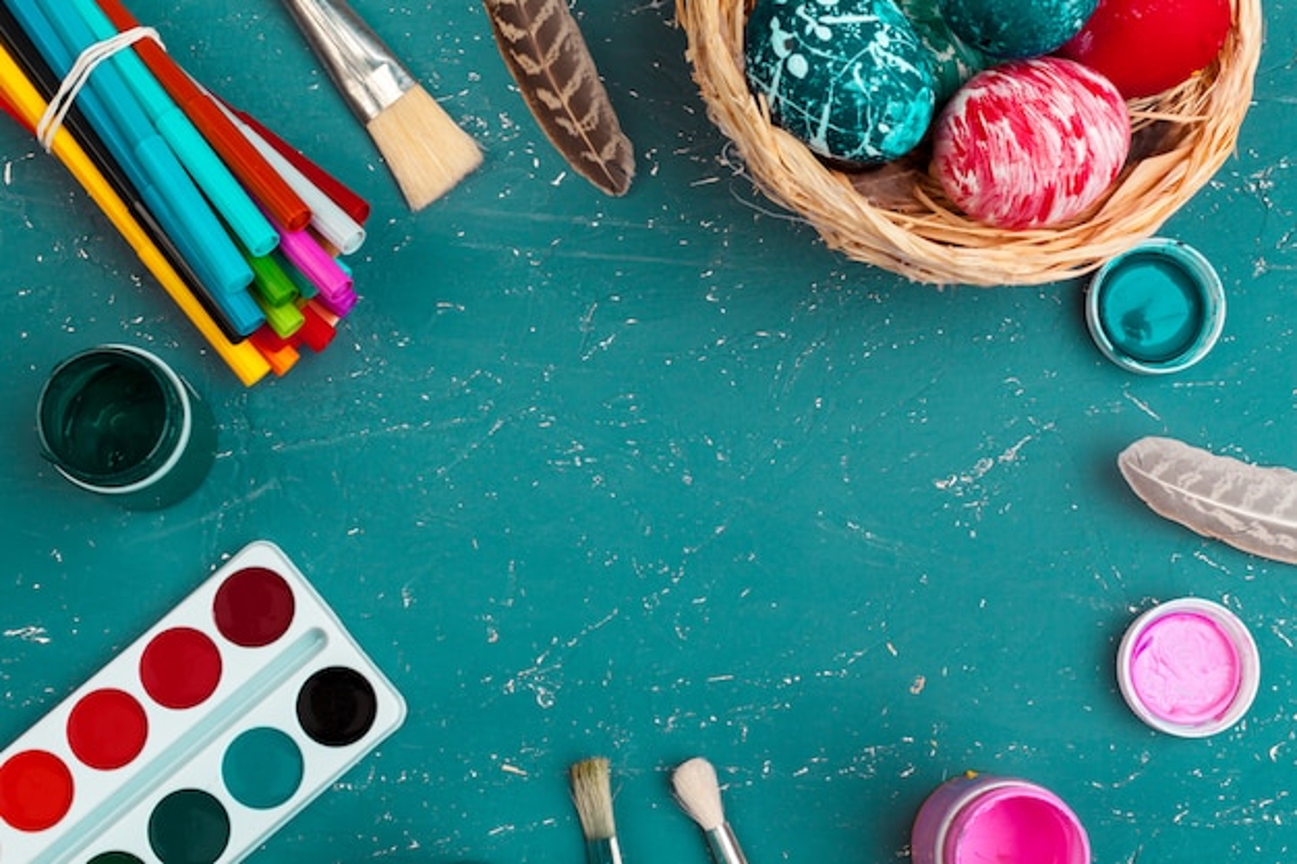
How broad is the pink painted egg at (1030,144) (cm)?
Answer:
4.2 centimeters.
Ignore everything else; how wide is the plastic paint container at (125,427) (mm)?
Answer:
40 millimeters.
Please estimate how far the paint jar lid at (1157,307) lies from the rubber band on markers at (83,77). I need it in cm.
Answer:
29.9 centimeters.
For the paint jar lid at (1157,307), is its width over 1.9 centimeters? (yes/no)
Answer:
Yes.
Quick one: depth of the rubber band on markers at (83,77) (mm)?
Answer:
500 millimeters.
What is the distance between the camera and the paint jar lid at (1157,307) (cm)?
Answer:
55.3 centimeters.
